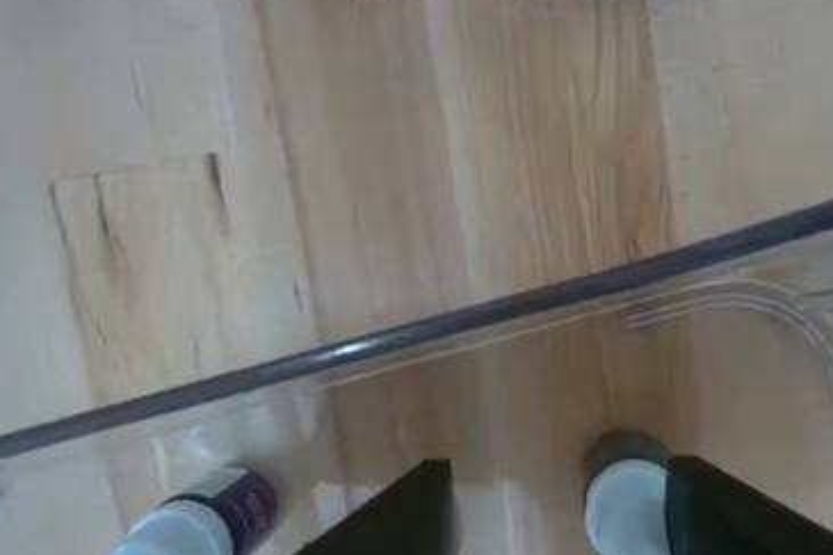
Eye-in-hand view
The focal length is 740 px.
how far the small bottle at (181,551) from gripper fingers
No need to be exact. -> Roughly 3 inches.
